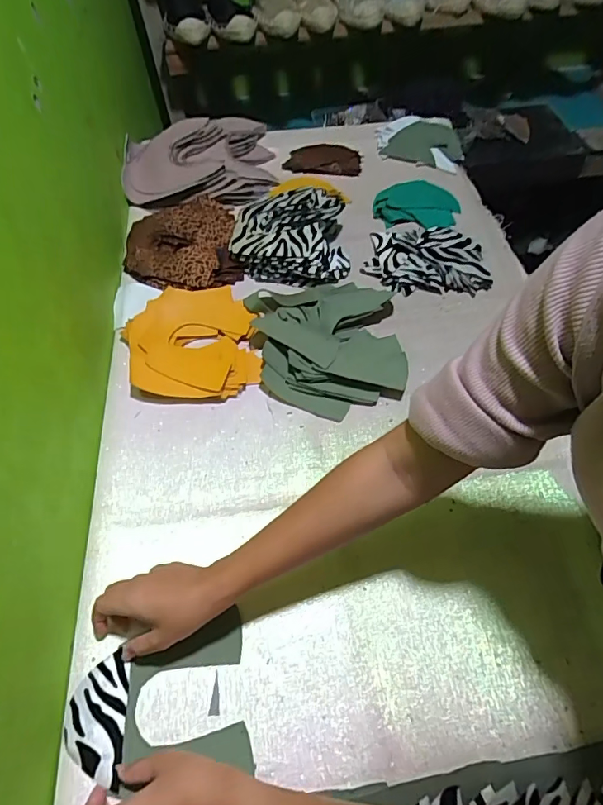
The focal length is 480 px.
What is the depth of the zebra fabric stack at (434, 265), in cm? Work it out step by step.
Opposite edges: (360, 271), (490, 273)
Actual span ≈ 20.0 cm
Span in the image = √((490 − 360)² + (273 − 271)²) = 130 px
Depth = focal length × actual span ÷ span in the image = 480 × 20.0 ÷ 130 = 73.8 cm
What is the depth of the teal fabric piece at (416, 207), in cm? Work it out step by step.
Opposite edges: (372, 203), (460, 206)
Actual span ≈ 15.2 cm
Span in the image = √((460 − 372)² + (206 − 203)²) = 88 px
Depth = focal length × actual span ÷ span in the image = 480 × 15.2 ÷ 88 = 82.9 cm
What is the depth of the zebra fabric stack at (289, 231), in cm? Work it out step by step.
Opposite edges: (231, 256), (347, 257)
Actual span ≈ 18.0 cm
Span in the image = √((347 − 231)² + (257 − 256)²) = 116 px
Depth = focal length × actual span ÷ span in the image = 480 × 18.0 ÷ 116 = 74.5 cm
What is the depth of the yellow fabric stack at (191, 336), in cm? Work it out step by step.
Opposite edges: (120, 334), (251, 333)
Actual span ≈ 18.0 cm
Span in the image = √((251 − 120)² + (334 − 333)²) = 131 px
Depth = focal length × actual span ÷ span in the image = 480 × 18.0 ÷ 131 = 66.0 cm
